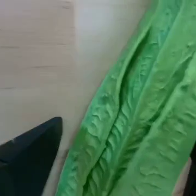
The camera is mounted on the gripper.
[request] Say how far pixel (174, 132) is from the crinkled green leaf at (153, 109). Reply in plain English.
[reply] The 3D distance between pixel (174, 132) and the crinkled green leaf at (153, 109) comes to 1.6 centimeters.
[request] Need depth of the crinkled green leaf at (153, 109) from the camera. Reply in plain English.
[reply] As far as I can tell, the crinkled green leaf at (153, 109) is 9.5 centimeters from the camera.
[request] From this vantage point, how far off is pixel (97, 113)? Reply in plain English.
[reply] The depth at pixel (97, 113) is 9.9 centimeters.
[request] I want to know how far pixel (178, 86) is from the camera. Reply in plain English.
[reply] As far as I can tell, pixel (178, 86) is 8.9 centimeters from the camera.
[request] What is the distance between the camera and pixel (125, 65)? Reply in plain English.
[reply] Measured from the camera, pixel (125, 65) is 9.4 centimeters away.
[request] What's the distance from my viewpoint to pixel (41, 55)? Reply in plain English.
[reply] Pixel (41, 55) lies at roughly 10.0 centimeters from the camera.
